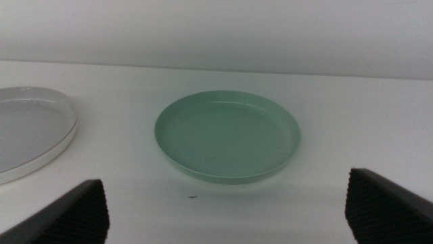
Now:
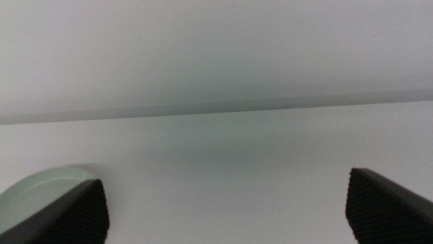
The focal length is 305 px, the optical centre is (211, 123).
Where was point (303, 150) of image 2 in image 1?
[302, 107]
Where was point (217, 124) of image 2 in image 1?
[210, 79]
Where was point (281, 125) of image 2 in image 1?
[279, 87]
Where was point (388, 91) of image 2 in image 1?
[391, 78]
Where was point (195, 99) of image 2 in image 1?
[189, 60]
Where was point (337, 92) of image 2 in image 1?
[338, 72]
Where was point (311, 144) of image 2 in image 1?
[311, 104]
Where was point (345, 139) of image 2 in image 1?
[347, 105]
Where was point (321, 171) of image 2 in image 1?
[322, 125]
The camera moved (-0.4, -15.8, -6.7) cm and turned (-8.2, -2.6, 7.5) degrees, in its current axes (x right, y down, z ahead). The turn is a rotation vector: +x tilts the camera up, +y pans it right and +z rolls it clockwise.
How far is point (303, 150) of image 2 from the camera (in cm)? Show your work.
Same point in image 1: (302, 107)
Lens distortion: small
Corrected for the turn = (302, 107) rotated by (8.2, 2.6, -7.5) degrees = (313, 49)
Shift in y = 49 - 150 = -101 px
Pixels from centre = 49 - 123 = -74 px
Depth = (focal length * move down - pixels from centre * move ahead) / shift = (305 * (-15.8) - (-74) * (-6.7)) / (-101) = (-4819 - 495.8) / (-101) = -5314.8 / (-101) = 52.6 cm
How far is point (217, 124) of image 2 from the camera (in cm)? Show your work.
Same point in image 1: (210, 79)
Lens distortion: small
Corrected for the turn = (210, 79) rotated by (8.2, 2.6, -7.5) degrees = (215, 33)
Shift in y = 33 - 124 = -91 px
Pixels from centre = 33 - 123 = -90 px
Depth = (focal length * move down - pixels from centre * move ahead) / shift = (305 * (-15.8) - (-90) * (-6.7)) / (-91) = (-4819 - 603) / (-91) = -5422 / (-91) = 59.6 cm
